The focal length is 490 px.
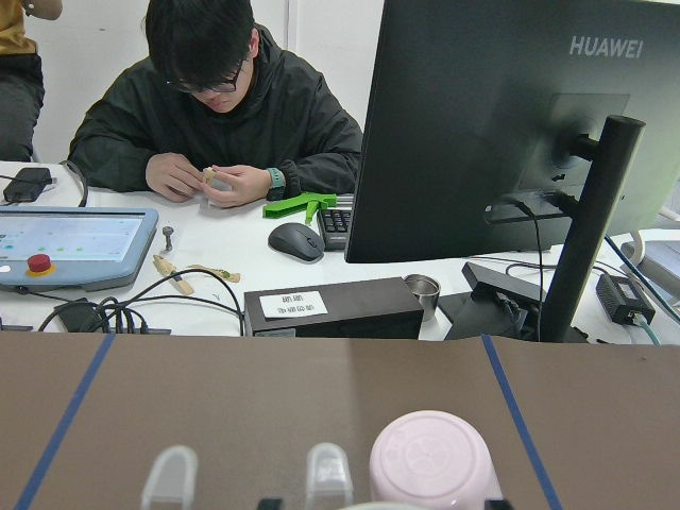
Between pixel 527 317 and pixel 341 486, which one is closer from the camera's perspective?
pixel 341 486

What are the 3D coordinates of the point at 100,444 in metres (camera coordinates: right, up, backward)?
(-0.194, -0.154, -0.395)

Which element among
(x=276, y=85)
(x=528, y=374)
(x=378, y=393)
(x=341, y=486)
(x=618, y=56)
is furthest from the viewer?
(x=276, y=85)

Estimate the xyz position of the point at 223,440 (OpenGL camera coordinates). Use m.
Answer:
(-0.098, -0.155, -0.408)

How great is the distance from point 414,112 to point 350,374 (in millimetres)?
273

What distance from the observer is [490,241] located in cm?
64.4

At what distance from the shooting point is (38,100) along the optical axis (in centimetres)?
143.3

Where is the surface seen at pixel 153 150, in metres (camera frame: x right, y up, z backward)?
(-0.428, 0.235, -1.120)

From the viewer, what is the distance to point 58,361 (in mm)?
466

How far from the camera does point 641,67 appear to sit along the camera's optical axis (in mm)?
562

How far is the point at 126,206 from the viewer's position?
95.8cm

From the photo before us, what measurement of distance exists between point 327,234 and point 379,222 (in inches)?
12.91

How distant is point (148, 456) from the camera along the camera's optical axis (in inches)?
15.33

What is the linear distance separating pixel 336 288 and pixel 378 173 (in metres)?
0.197

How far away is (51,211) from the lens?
854mm

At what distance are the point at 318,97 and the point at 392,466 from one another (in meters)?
0.979

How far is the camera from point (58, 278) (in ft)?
2.281

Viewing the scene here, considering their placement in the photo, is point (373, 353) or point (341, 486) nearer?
point (341, 486)

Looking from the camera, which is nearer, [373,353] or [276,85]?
[373,353]

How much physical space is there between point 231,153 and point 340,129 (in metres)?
0.261

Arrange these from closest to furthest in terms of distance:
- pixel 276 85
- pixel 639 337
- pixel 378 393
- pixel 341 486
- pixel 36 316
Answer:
1. pixel 341 486
2. pixel 378 393
3. pixel 36 316
4. pixel 639 337
5. pixel 276 85

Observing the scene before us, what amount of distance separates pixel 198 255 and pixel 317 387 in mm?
441

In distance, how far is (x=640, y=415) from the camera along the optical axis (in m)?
0.471
